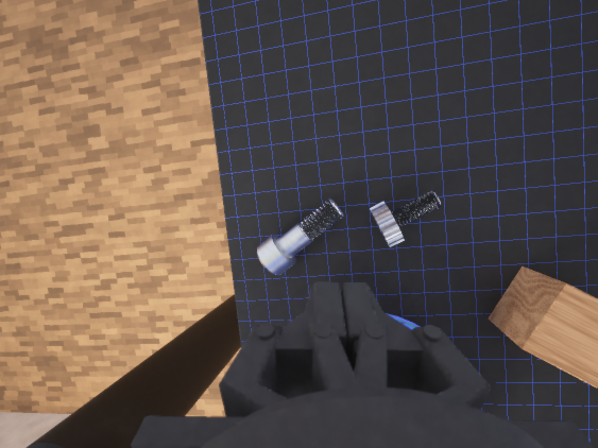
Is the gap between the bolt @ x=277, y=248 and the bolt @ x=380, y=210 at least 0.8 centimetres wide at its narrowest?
Yep
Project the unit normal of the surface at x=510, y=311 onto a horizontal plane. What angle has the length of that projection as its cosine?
0°
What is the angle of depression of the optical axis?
77°
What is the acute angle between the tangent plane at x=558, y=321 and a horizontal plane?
0°
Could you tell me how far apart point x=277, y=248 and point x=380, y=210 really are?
6.8 centimetres
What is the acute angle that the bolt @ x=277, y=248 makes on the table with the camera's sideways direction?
39°
